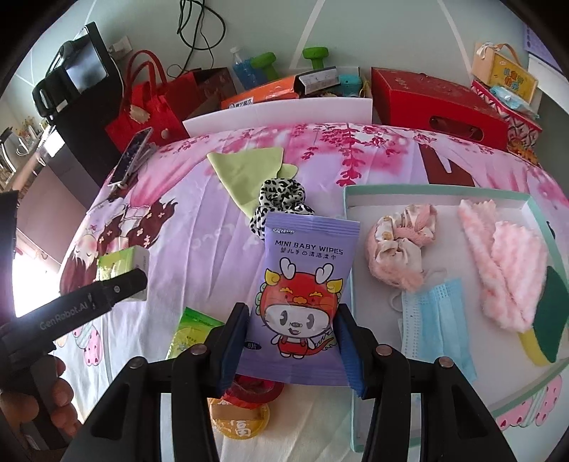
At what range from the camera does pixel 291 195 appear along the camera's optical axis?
0.219 metres

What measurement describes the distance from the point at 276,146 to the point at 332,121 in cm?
13.5

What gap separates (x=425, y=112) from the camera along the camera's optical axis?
316mm

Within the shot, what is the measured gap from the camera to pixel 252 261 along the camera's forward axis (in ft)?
0.713

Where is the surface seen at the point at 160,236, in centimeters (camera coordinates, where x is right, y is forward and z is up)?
(-17.4, 26.1, 2.0)

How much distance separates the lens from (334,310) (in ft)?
0.347

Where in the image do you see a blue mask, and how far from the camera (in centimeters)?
(432,320), 13.4 centimeters

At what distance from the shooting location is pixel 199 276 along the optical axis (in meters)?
0.218

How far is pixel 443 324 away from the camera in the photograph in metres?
0.125

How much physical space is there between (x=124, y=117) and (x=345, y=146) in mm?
596

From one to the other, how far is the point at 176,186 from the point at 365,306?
0.323 meters

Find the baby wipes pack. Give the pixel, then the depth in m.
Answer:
[302,295], 0.111 m

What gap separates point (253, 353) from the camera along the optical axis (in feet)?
0.331

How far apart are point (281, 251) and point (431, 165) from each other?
0.267 metres

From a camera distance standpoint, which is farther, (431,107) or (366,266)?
(431,107)

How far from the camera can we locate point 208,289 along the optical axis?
20.8cm

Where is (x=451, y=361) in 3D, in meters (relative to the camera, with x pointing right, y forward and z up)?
(0.063, 0.059, -0.043)

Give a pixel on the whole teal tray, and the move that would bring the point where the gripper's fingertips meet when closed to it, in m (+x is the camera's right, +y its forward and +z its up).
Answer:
(441, 261), offset (0.148, 0.046, 0.027)

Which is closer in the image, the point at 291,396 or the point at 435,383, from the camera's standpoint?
the point at 435,383
